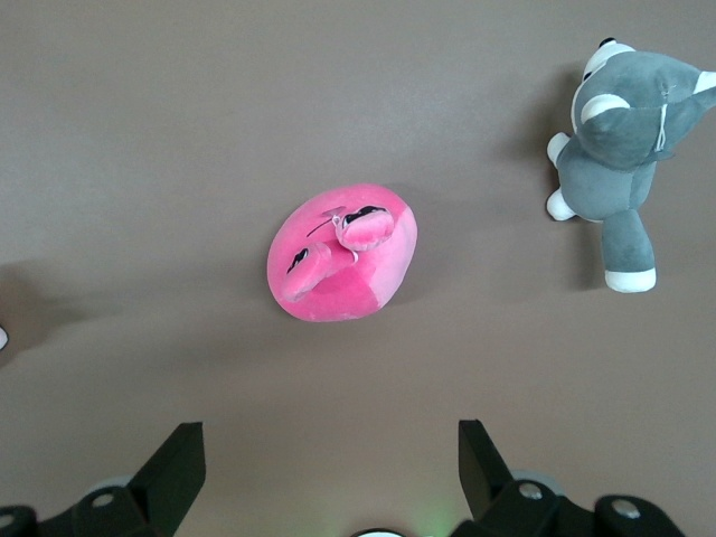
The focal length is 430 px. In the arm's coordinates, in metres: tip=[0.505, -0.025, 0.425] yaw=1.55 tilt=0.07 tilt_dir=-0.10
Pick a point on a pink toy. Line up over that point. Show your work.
Pink toy: pixel (341, 255)
Going straight down, the gripper lands at: (349, 276)
Gap right in the picture ~ -0.006 m
Gap up in the picture ~ 0.023 m
Picture right, in the arm's axes = (cos(yaw), sin(yaw)) = (cos(1.55), sin(1.55)) = (0.021, 1.000)
Picture up, in the arm's axes = (-sin(yaw), cos(yaw)) = (-1.000, 0.021)
Move = gap right * picture right + gap up * picture up = -0.006 * (0.021, 1.000) + 0.023 * (-1.000, 0.021) = (-0.023, -0.006) m
Goal = tip + move = (0.505, -0.025) + (-0.023, -0.006) = (0.482, -0.031) m
Length of the move = sqrt((-0.023)**2 + (-0.006)**2) = 0.024 m
Lined up to begin with (within 0.02 m)? 0.024 >= 0.02, so no
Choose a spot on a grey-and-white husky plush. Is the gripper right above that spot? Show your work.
Grey-and-white husky plush: pixel (621, 124)
Going straight down, the gripper lands at: (349, 276)
Gap right in the picture ~ 0.263 m
Gap up in the picture ~ 0.145 m
Picture right, in the arm's axes = (cos(yaw), sin(yaw)) = (cos(1.55), sin(1.55)) = (0.021, 1.000)
Picture up, in the arm's axes = (-sin(yaw), cos(yaw)) = (-1.000, 0.021)
Move = gap right * picture right + gap up * picture up = 0.263 * (0.021, 1.000) + 0.145 * (-1.000, 0.021) = (-0.139, 0.266) m
Goal = tip + move = (0.505, -0.025) + (-0.139, 0.266) = (0.366, 0.241) m
Length of the move = sqrt((-0.139)**2 + 0.266**2) = 0.300 m
Lined up (within 0.02 m)? 0.300 >= 0.02, so no
